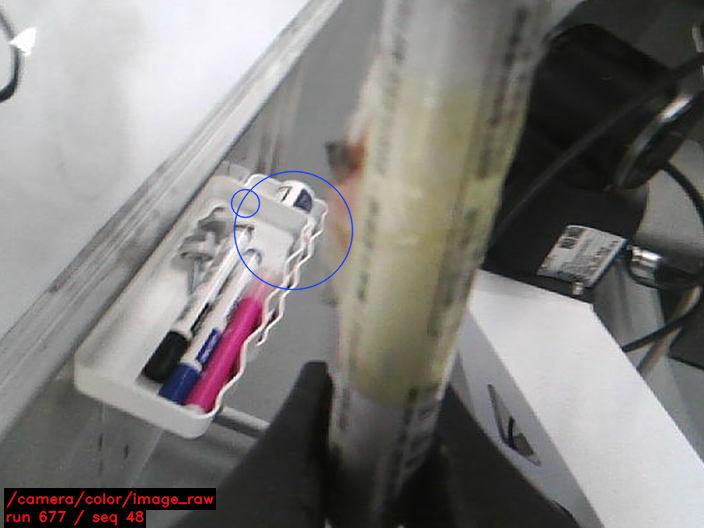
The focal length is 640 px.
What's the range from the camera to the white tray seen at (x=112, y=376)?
15.1 in
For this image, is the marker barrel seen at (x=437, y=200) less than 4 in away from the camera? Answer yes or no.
yes
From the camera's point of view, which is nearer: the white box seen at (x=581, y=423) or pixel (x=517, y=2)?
pixel (x=517, y=2)
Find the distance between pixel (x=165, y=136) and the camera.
11.4 in
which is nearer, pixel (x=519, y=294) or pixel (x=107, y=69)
pixel (x=107, y=69)
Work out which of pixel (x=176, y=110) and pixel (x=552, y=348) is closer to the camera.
pixel (x=176, y=110)
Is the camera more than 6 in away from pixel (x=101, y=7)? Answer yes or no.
yes
